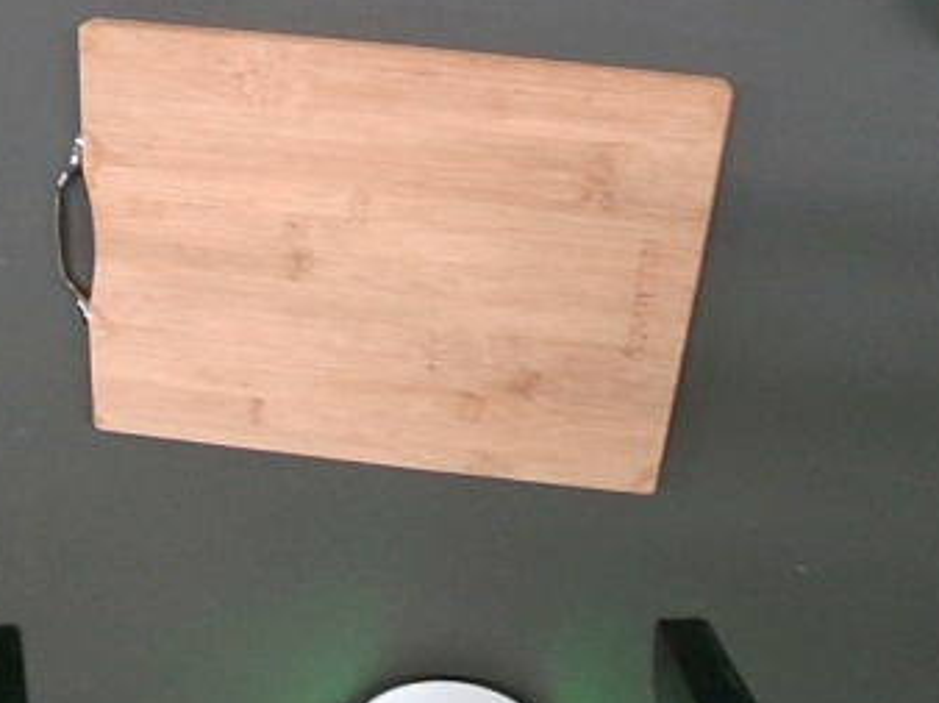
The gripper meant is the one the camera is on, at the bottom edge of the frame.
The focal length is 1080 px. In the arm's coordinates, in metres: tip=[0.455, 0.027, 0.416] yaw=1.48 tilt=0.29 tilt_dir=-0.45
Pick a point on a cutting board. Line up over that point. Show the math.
Cutting board: pixel (398, 257)
Going straight down, the gripper lands at: (471, 124)
Error right in the picture ≈ -0.040 m
Error up in the picture ≈ -0.072 m
Picture right, in the arm's axes = (cos(yaw), sin(yaw)) = (cos(1.48), sin(1.48)) = (0.091, 0.996)
Picture up, in the arm's axes = (-sin(yaw), cos(yaw)) = (-0.996, 0.091)
Move = error right × picture right + error up × picture up = -0.040 × (0.091, 0.996) + (-0.072) × (-0.996, 0.091) = (0.068, -0.046) m
Goal = tip + move = (0.455, 0.027) + (0.068, -0.046) = (0.523, -0.019) m
Length of the move = √(0.068² + (-0.046)²) = 0.082 m
Lined up to begin with (within 0.02 m)? 0.082 ≥ 0.02, so no
